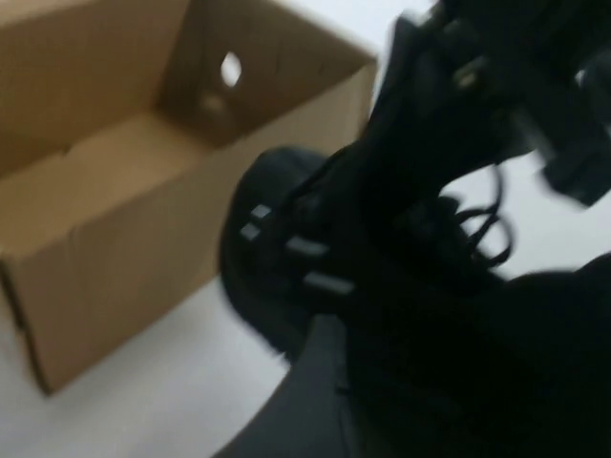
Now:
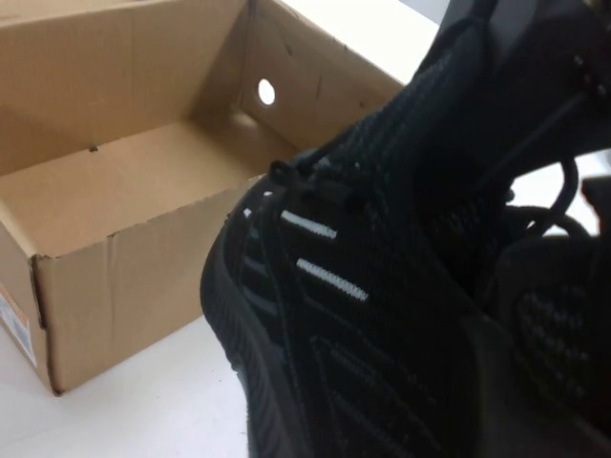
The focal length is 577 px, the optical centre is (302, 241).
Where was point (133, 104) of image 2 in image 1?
[97, 100]
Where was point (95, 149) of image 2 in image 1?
[66, 151]
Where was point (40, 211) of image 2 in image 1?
[17, 217]
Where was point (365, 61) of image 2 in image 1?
[318, 25]
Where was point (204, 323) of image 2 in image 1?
[191, 307]
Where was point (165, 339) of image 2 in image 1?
[153, 326]
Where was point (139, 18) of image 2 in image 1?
[89, 12]
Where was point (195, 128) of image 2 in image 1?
[164, 116]
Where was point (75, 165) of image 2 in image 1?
[48, 168]
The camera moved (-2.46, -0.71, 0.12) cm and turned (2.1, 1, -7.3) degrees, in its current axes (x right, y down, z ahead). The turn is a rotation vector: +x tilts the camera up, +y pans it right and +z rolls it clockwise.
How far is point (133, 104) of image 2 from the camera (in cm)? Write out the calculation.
Match in image 1: (97, 100)
Lens distortion: small
Without the rotation = (97, 100) rotated by (-2.1, -1, 7.3) degrees = (106, 96)
Parallax in x = 106 - 133 = -27 px
Pixels from centre = 106 - 302 = -196 px
Depth = (focal length × move right - pixels from centre × move ahead) / parallax = (577 × (-2.46) - (-196) × 0.12) / (-27) = (-1419.42 - (-23.52)) / (-27) = -1395.9 / (-27) = 51.7 cm
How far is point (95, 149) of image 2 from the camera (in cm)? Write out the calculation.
Match in image 1: (66, 151)
Lens distortion: small
Without the rotation = (66, 151) rotated by (-2.1, -1, 7.3) degrees = (68, 142)
Parallax in x = 68 - 95 = -27 px
Pixels from centre = 68 - 302 = -234 px
Depth = (focal length × move right - pixels from centre × move ahead) / parallax = (577 × (-2.46) - (-234) × 0.12) / (-27) = (-1419.42 - (-28.08)) / (-27) = -1391.34 / (-27) = 51.5 cm
